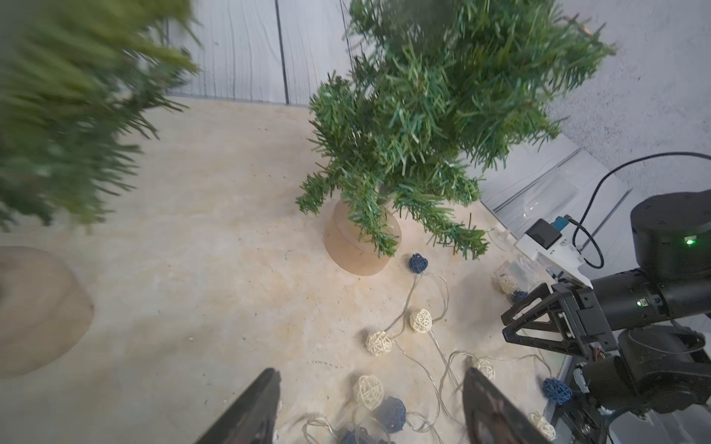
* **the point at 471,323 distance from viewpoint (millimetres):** 393
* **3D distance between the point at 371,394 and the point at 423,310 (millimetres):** 125
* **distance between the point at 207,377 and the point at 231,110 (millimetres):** 429
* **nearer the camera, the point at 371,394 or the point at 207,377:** point at 207,377
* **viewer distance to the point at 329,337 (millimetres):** 287
